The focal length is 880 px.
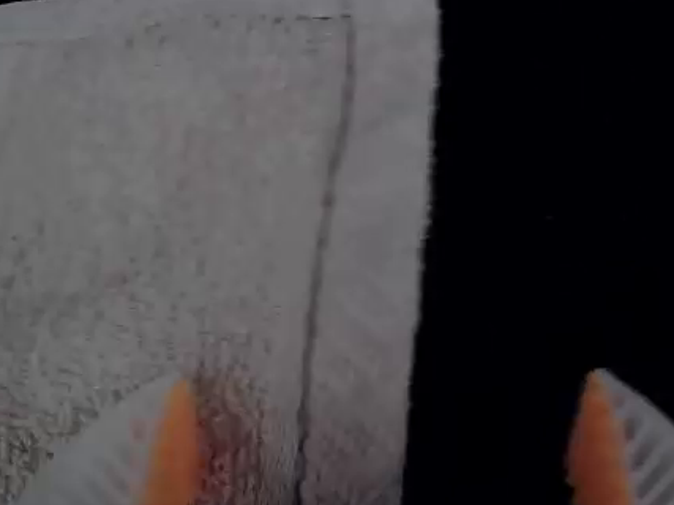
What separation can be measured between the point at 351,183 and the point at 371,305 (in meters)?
0.017

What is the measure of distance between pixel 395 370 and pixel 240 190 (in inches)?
1.32

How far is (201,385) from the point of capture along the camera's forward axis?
11.7 centimetres

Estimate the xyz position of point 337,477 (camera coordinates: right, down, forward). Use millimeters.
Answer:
(0, 29, 111)

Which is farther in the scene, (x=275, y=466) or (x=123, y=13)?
(x=123, y=13)

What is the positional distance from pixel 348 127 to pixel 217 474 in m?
0.052

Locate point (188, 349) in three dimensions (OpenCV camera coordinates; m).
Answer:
(-0.020, 0.013, 0.118)

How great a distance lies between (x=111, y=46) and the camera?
0.442 ft

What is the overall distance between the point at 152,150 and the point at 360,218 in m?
0.034

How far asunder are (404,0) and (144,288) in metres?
0.057

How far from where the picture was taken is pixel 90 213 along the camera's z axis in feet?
0.412

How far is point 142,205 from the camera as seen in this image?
12.5 centimetres

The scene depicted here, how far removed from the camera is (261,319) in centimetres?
11.7

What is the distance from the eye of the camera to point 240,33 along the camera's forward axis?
0.433ft

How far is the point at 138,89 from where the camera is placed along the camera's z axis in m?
0.131

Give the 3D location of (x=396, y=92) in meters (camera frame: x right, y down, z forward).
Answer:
(0.008, -0.023, 0.122)

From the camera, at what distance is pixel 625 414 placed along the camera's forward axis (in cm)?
10.6

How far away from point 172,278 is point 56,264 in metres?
0.019

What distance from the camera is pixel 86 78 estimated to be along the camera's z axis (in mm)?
133
